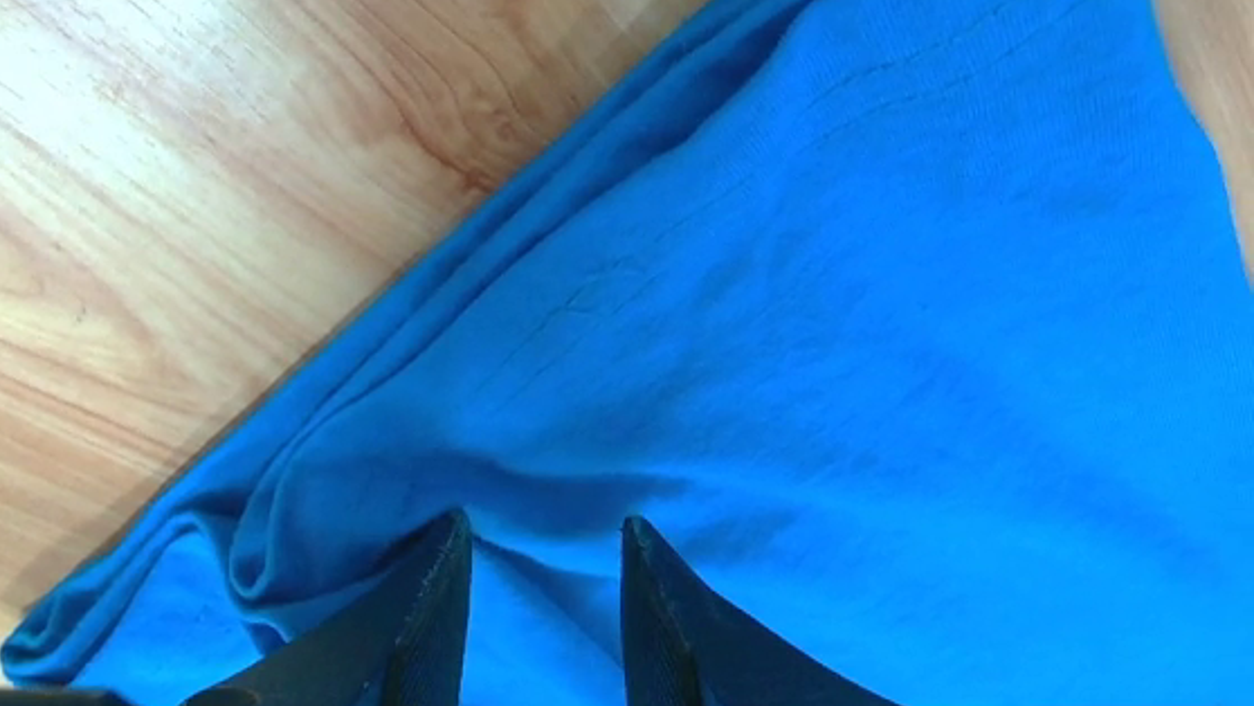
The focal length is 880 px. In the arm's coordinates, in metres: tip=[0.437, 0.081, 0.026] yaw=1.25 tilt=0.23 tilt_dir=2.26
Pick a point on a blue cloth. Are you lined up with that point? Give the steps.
Blue cloth: pixel (866, 300)
Going straight down, the gripper lands at: (538, 505)
Gap right in the image ≈ 0.051 m
Gap up in the image ≈ 0.039 m
Image right, in the arm's axes = (cos(yaw), sin(yaw)) = (cos(1.25), sin(1.25)) = (0.315, 0.949)
Image up, in the arm's axes = (-sin(yaw), cos(yaw)) = (-0.949, 0.315)
Move = gap right × image right + gap up × image up = 0.051 × (0.315, 0.949) + 0.039 × (-0.949, 0.315) = (-0.021, 0.061) m
Goal = tip + move = (0.437, 0.081) + (-0.021, 0.061) = (0.416, 0.142) m
Distance to move = √((-0.021)² + 0.061²) = 0.065 m
Lined up (within 0.02 m)? 0.065 ≥ 0.02, so no
